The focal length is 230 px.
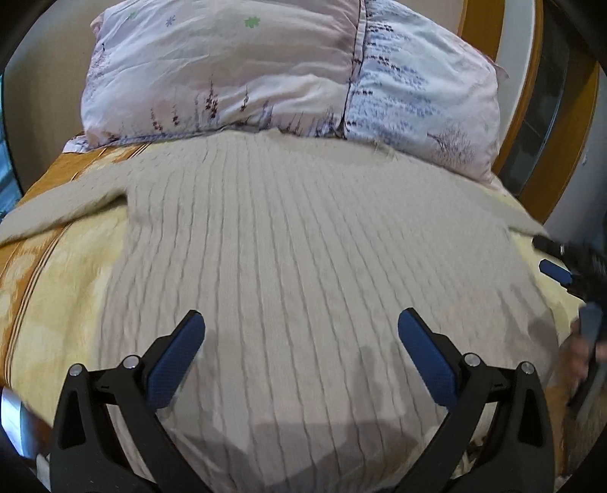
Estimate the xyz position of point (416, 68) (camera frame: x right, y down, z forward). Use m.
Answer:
(0.218, -0.343, 0.307)

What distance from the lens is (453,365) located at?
6.2 cm

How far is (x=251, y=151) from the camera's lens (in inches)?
11.59

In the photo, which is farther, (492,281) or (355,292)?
(492,281)

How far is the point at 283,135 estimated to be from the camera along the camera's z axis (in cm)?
35.2

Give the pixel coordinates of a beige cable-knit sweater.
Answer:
(304, 258)

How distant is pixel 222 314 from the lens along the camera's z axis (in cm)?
13.1

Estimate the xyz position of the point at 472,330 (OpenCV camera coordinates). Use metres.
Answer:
(0.140, 0.068, 0.145)

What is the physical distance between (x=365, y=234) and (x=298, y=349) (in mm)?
123

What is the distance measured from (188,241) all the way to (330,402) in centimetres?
14.9

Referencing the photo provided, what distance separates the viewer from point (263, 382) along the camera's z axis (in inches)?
4.23

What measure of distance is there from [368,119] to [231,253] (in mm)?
341

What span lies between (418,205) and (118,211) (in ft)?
1.125

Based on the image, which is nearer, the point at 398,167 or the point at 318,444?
the point at 318,444

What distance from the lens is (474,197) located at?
0.335 metres

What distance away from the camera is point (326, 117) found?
0.359 m

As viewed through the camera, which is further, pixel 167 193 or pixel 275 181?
pixel 275 181

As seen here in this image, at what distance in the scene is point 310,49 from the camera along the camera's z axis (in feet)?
0.945
